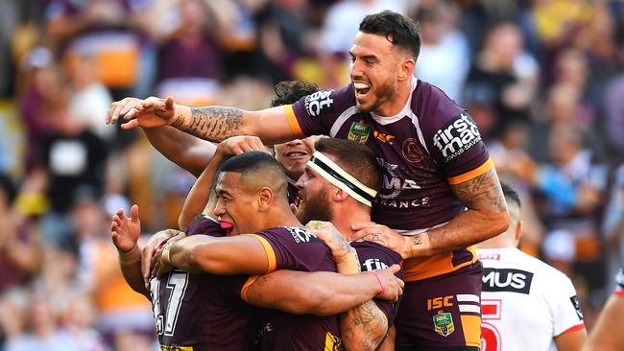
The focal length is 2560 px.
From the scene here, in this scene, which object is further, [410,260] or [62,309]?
[62,309]

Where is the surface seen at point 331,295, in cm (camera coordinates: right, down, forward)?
(10, 63, 1338)

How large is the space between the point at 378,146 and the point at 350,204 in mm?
481

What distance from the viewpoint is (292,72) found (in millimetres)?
32469

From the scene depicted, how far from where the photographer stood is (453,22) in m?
34.5

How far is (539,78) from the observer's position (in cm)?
3528

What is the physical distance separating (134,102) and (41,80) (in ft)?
52.0

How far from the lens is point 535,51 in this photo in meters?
35.2

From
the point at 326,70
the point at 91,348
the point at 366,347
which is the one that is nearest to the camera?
the point at 366,347

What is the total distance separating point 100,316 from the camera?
1093 inches

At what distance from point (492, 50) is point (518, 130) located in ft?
4.51

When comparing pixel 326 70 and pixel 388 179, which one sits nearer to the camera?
pixel 388 179

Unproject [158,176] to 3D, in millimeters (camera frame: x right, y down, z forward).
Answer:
(-1774, 17, 29687)

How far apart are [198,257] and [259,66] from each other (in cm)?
1889

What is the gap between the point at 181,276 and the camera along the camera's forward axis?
45.9 ft

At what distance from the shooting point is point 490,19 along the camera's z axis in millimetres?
34687

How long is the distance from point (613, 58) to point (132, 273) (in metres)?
21.1

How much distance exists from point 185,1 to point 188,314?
1704 centimetres

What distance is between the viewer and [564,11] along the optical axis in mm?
36719

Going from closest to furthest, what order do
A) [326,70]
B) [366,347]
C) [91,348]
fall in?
[366,347] < [91,348] < [326,70]

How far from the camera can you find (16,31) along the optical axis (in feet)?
110

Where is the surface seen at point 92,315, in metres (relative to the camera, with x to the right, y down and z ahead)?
(-2.34, 1.49, 27.39)

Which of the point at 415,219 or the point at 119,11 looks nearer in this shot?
the point at 415,219
